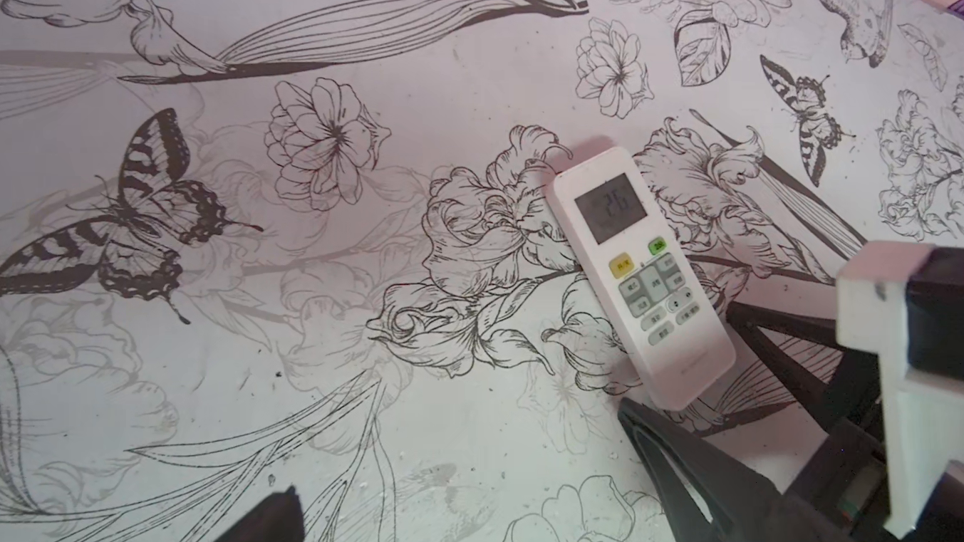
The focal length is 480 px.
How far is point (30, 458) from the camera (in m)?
0.173
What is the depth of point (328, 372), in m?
0.211
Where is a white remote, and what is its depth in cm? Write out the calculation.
Location: (618, 233)
Edges: (582, 163), (702, 391)
Size in the image = √((702 - 582)² + (391 - 163)²) = 258 px
Real size ≈ 13.1 cm
Distance = focal length × real size / size in the image = 480 × 13.1 / 258 = 24.4 cm
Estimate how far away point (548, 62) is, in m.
0.290
